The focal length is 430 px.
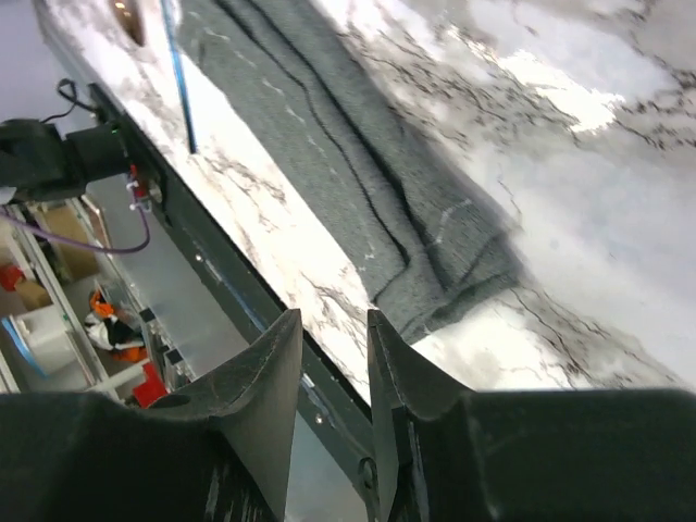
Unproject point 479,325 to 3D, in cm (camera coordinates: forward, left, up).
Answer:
(22.6, -6.8, -3.3)

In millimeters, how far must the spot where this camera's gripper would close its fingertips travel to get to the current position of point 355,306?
161

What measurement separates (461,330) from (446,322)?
0.79 inches

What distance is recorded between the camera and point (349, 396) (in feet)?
1.260

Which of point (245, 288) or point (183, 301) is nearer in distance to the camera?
point (245, 288)

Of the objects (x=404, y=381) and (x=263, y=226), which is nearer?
(x=404, y=381)

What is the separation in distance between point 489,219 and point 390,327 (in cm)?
9.5

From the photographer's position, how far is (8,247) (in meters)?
2.243

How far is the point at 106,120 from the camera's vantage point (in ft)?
1.839

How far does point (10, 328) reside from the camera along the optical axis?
199.4 centimetres

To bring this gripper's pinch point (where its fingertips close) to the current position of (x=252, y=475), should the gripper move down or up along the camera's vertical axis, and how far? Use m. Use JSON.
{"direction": "down", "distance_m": 0.017}

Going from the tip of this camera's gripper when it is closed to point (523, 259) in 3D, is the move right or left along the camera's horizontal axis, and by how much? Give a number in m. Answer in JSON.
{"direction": "right", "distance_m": 0.083}

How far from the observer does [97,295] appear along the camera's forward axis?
2.178 m

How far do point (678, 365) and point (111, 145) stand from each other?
0.586 m

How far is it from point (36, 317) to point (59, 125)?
5.592 feet

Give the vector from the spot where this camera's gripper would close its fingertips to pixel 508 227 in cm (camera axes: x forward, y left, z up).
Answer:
(4.0, -7.6, 3.5)

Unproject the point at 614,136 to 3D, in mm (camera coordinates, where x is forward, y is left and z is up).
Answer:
(143, -90, 43)

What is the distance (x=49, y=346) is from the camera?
198.7 cm

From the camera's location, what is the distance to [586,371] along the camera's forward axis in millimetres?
189

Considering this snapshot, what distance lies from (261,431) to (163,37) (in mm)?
386

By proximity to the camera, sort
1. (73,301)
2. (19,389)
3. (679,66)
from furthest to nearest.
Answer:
1. (73,301)
2. (19,389)
3. (679,66)

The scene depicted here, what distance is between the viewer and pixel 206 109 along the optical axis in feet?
1.167

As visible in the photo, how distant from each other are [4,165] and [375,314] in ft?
1.603

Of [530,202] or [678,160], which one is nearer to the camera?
[678,160]

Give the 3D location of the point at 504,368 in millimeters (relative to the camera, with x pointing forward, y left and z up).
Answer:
(226, -81, -56)

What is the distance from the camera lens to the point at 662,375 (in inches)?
6.48

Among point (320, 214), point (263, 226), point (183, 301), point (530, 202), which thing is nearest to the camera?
point (530, 202)
